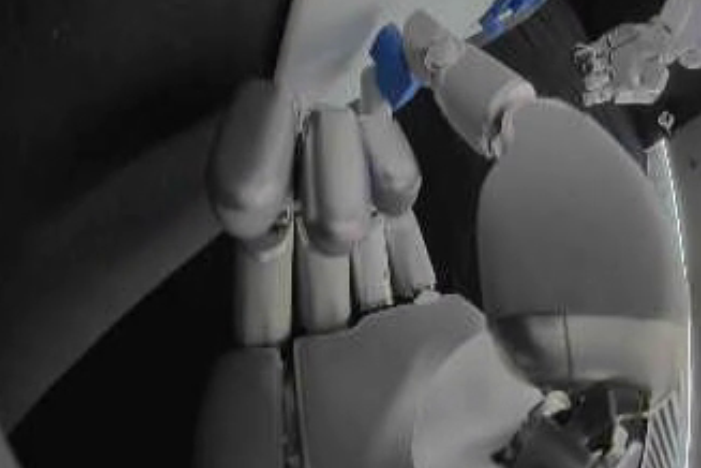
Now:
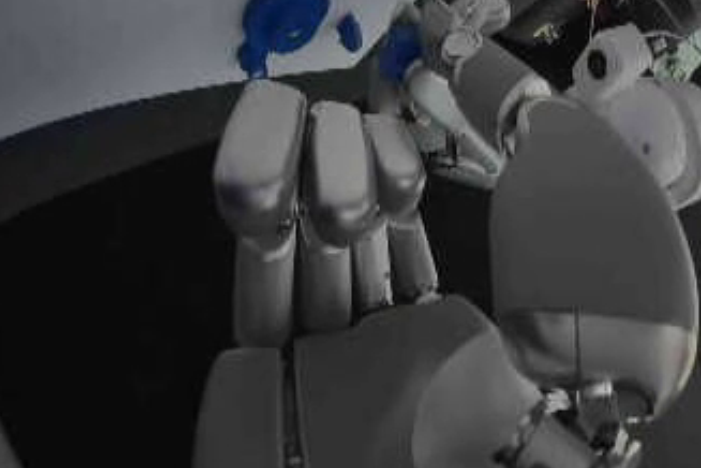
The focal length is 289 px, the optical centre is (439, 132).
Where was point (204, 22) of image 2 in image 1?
[481, 3]
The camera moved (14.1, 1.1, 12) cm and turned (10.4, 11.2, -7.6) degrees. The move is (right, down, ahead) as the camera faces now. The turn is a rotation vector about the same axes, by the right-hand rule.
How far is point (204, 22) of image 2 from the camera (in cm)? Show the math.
In image 1: (481, 3)
Lens distortion: too large to triangulate
Depth by eye ~ 13.9 cm
